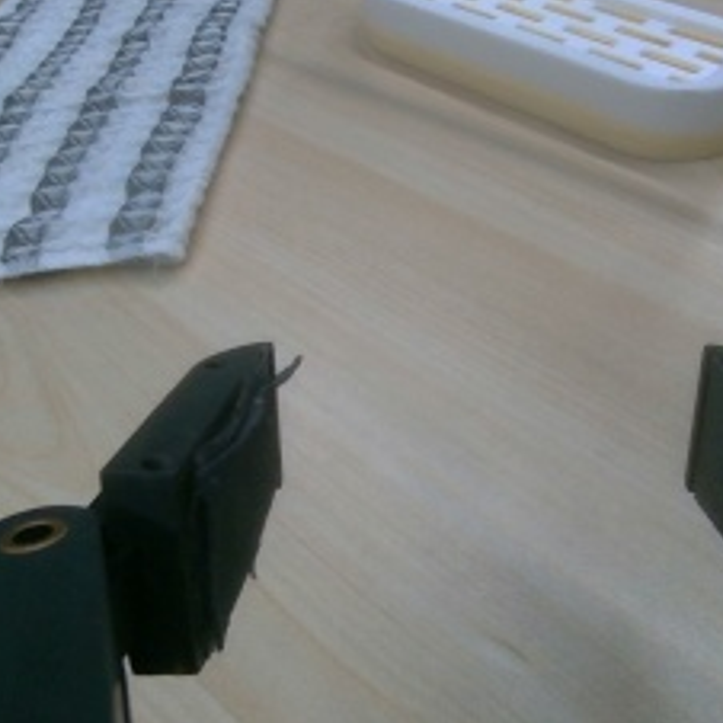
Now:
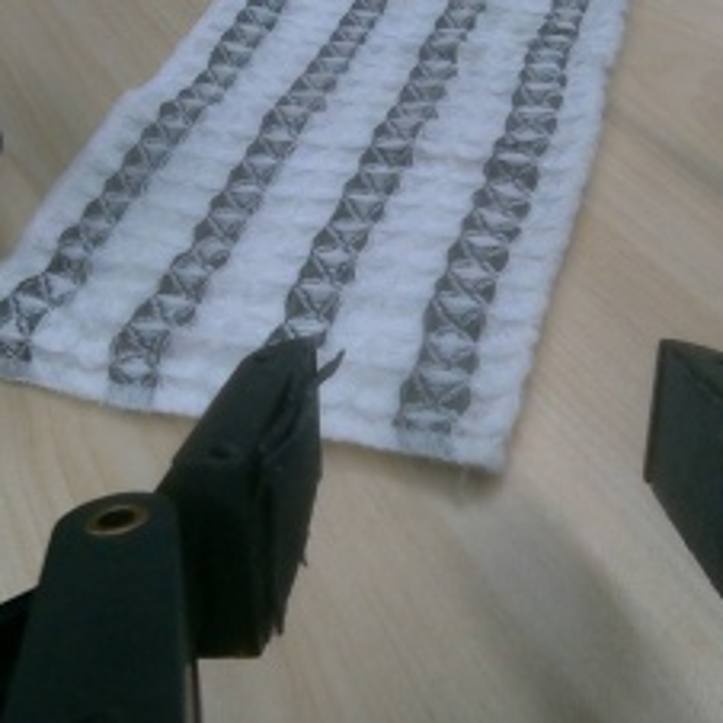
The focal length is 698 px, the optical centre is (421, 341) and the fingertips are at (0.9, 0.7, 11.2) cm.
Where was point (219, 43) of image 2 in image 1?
out of view
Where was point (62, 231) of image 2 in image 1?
out of view
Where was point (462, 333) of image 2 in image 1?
[153, 192]
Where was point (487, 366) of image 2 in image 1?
[169, 203]
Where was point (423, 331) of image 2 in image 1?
[127, 196]
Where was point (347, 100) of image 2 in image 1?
[68, 79]
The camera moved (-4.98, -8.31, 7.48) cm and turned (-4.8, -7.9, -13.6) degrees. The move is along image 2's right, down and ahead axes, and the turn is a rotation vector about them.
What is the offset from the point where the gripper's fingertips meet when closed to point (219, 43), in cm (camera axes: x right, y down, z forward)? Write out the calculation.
Match in image 1: out of view, so can't triangulate
Depth by eye ≈ 23.1 cm
Right of the camera = (x − centre x) × depth / focal length = (219 − 421) × 23.1 / 698 = -6.7 cm
Down from the camera = (y − centre y) × depth / focal length = (43 − 341) × 23.1 / 698 = -9.9 cm
Offset = (right, down, depth) − fingertips = (-6.7, -9.9, 23.1) − (0.9, 0.7, 11.2) = (-7.6, -10.6, 11.9) cm
Between the fingers? no
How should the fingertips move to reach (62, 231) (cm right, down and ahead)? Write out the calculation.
Match in image 1: out of view, so can't triangulate
Depth by eye ≈ 18.4 cm
Right of the camera = (x − centre x) × depth / focal length = (62 − 421) × 18.4 / 698 = -9.5 cm
Down from the camera = (y − centre y) × depth / focal length = (231 − 341) × 18.4 / 698 = -2.9 cm
Offset = (right, down, depth) − fingertips = (-9.5, -2.9, 18.4) − (0.9, 0.7, 11.2) = (-10.4, -3.6, 7.2) cm
Between the fingers? no
